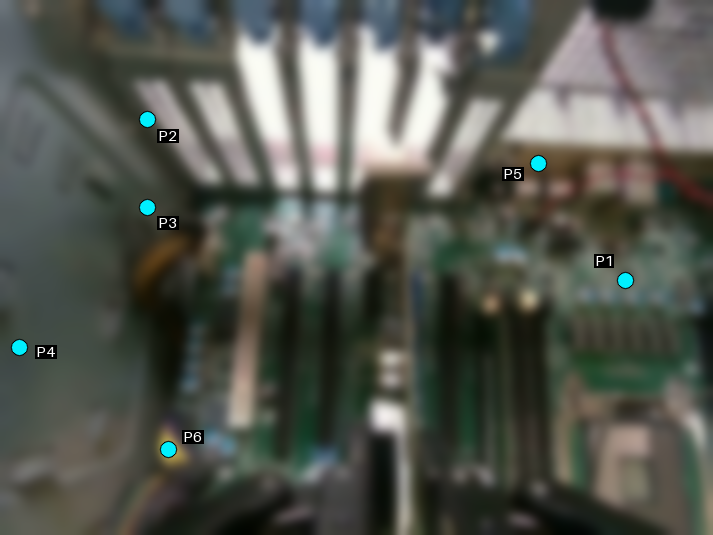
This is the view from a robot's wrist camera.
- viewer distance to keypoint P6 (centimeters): 18.1
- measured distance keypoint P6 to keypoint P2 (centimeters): 13.6
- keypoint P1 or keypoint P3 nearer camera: keypoint P3
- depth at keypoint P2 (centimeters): 17.6
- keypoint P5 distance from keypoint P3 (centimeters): 20.0
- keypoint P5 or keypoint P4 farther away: keypoint P5
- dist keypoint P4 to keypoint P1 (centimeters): 27.4
